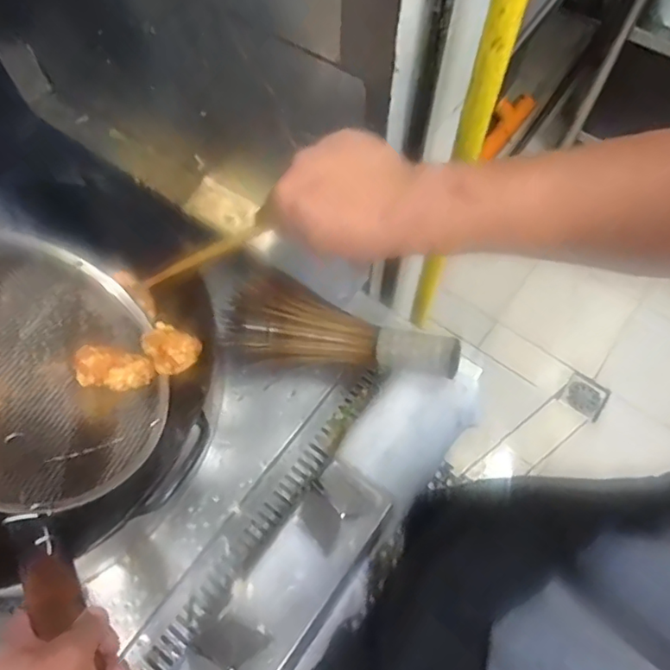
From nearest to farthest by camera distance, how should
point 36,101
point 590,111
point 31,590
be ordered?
point 31,590 → point 36,101 → point 590,111

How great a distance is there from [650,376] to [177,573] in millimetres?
1449

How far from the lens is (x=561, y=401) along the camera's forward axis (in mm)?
1560

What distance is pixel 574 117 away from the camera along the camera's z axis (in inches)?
68.47

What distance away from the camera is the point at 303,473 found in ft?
2.283

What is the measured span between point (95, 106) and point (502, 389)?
121.1cm

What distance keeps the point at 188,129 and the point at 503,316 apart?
117.4 centimetres

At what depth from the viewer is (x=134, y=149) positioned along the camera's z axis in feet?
2.700

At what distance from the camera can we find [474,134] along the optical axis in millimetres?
551

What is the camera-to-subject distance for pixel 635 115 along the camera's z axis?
1640mm

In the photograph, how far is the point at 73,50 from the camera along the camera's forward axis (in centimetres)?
70.4

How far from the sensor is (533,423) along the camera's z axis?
153.9 cm

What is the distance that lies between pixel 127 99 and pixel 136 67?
3.47 inches

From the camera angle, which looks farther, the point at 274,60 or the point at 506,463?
the point at 506,463

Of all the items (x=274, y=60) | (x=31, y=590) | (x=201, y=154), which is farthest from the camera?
(x=201, y=154)

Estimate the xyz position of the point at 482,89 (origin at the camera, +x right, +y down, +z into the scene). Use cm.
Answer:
(13.1, -21.9, 50.3)

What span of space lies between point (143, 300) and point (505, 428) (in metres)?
1.153

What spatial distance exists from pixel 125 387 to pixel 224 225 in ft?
0.875

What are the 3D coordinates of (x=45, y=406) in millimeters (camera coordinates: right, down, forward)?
(-290, 71, 565)

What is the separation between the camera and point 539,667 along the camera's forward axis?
0.849 ft

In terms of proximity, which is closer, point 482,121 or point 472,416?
point 482,121

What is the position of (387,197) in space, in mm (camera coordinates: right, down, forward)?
(32, -83, 341)

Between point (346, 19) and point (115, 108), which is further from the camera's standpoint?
point (115, 108)
